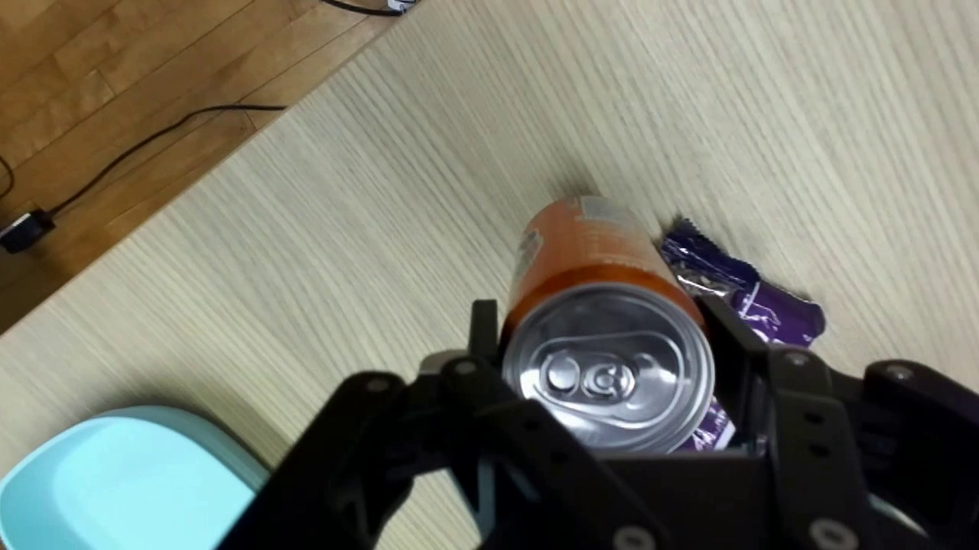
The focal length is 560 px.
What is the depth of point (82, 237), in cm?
116.8
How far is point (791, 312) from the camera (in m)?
0.262
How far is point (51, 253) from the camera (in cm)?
118.8
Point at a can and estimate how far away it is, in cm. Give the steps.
Pixel: (606, 350)
Opposite edges: (504, 324), (702, 324)
Size in pixels = 702 - 504 = 198 px
Real size ≈ 5.1 cm
Distance = focal length * real size / size in pixels = 560 * 5.1 / 198 = 14.4 cm
